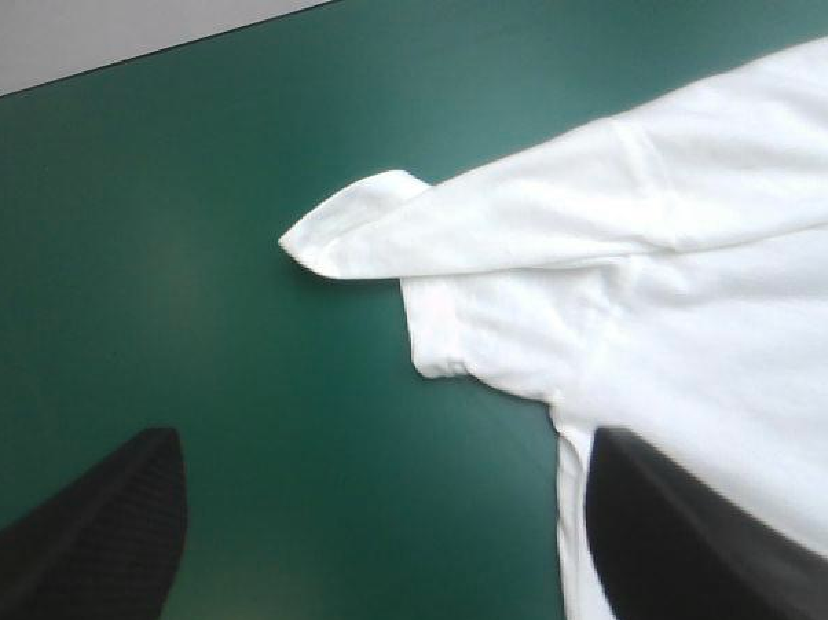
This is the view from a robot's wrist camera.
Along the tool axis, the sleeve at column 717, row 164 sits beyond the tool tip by 22.9 centimeters.
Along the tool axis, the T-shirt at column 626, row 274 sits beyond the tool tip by 20.1 centimeters.
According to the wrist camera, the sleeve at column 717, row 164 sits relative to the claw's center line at 1.4 centimeters up.
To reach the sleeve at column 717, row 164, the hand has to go right.
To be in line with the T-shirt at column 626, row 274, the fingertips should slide 11.4 centimeters right.
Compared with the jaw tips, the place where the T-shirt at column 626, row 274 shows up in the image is higher.
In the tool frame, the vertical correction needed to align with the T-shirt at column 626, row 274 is 3.2 centimeters down.
